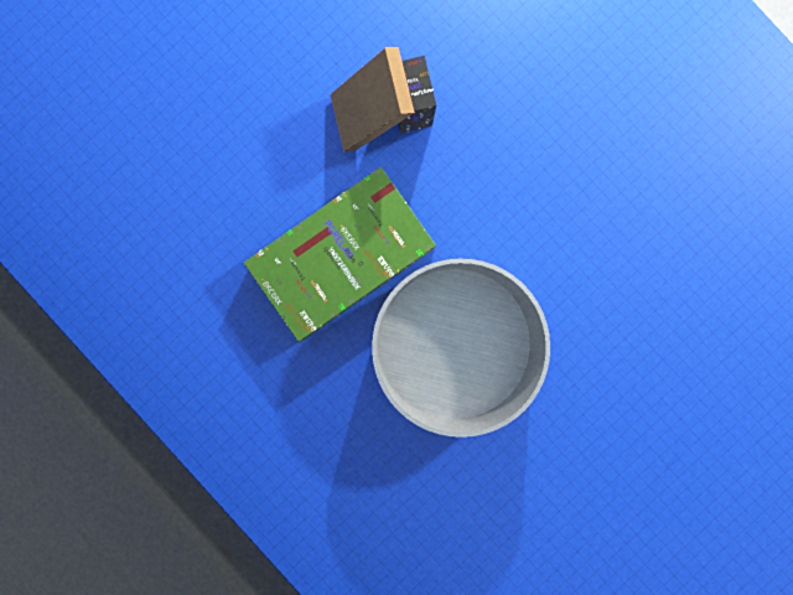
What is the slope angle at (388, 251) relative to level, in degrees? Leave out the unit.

0

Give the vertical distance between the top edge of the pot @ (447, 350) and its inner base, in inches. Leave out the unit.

3

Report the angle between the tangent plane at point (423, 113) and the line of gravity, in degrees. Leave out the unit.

1

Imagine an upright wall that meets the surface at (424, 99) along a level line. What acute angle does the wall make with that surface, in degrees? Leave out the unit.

89

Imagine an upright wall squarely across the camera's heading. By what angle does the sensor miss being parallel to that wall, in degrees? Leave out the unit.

89

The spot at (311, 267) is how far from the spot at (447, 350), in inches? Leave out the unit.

7

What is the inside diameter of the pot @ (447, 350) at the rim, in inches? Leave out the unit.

7

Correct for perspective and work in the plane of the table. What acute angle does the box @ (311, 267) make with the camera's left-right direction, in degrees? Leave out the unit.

35

